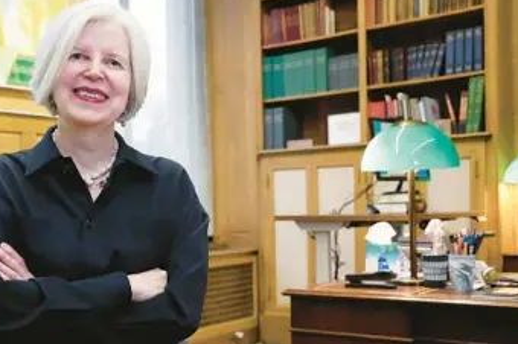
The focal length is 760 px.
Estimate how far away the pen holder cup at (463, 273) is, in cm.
247.1
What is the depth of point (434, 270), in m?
2.604
